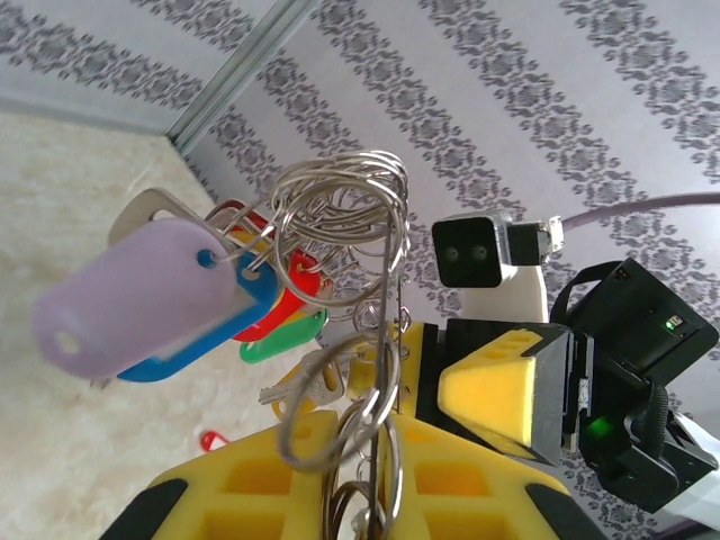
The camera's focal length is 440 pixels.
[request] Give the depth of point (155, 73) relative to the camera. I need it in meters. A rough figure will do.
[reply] 0.66 m
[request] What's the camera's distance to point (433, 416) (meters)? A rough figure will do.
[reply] 0.24 m
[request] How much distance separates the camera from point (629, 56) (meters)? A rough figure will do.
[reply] 0.58 m
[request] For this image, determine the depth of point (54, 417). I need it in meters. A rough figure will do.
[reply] 0.34 m
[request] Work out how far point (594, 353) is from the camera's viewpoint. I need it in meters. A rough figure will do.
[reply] 0.27 m
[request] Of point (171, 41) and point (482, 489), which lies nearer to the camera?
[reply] point (482, 489)
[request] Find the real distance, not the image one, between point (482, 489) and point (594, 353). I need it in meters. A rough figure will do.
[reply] 0.24 m
